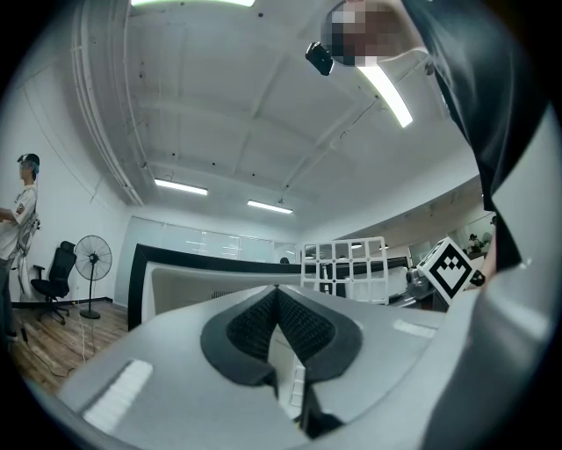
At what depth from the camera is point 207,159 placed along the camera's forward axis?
3.084m

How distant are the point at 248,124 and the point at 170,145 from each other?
2.103 meters

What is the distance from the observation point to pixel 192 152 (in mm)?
2802

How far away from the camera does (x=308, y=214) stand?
17.845 ft

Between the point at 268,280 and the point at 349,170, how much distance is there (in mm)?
4124

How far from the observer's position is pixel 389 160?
279.8 centimetres

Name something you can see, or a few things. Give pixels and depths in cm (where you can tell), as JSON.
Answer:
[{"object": "fridge", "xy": [193, 272], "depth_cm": 18.8}, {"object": "shelf", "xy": [347, 263]}]

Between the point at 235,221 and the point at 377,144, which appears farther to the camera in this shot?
the point at 235,221

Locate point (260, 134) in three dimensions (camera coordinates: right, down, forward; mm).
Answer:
(-463, -1975, 2610)

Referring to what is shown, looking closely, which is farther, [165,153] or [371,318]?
[165,153]

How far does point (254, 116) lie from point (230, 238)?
353.1 centimetres

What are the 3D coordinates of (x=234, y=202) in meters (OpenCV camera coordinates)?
(-1.766, -0.789, 4.773)

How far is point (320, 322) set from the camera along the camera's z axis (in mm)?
64

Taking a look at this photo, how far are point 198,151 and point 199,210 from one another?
1.944 metres

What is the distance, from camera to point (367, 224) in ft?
10.924

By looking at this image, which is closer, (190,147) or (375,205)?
(190,147)

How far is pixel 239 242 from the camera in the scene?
14.217ft

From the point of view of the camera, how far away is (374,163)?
2996 millimetres
